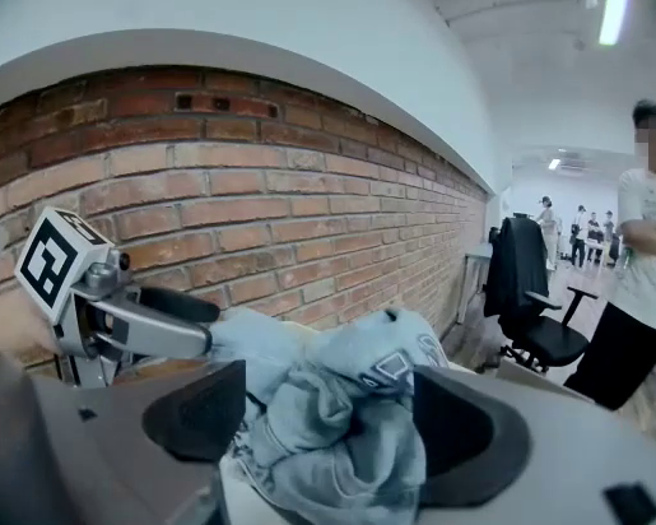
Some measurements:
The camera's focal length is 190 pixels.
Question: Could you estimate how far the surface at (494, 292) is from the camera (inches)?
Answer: 40.2

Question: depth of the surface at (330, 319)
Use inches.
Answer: 22.8

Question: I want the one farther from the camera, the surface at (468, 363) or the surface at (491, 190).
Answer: surface at (491, 190)

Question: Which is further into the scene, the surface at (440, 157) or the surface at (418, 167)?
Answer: surface at (440, 157)

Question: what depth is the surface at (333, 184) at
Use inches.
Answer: 20.3

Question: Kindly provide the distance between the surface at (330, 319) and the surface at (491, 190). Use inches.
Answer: 98.2

